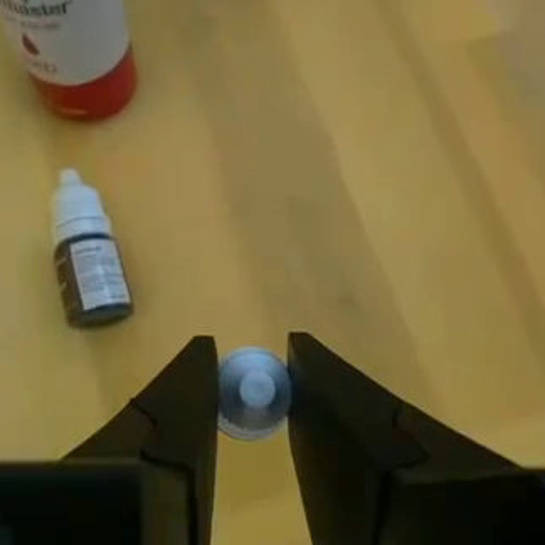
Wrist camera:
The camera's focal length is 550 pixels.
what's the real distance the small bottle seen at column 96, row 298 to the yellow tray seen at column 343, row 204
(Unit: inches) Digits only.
3.2

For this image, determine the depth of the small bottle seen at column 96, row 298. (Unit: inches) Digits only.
5.8

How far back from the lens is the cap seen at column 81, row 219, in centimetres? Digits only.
15.4

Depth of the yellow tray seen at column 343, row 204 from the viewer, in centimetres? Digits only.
17.2

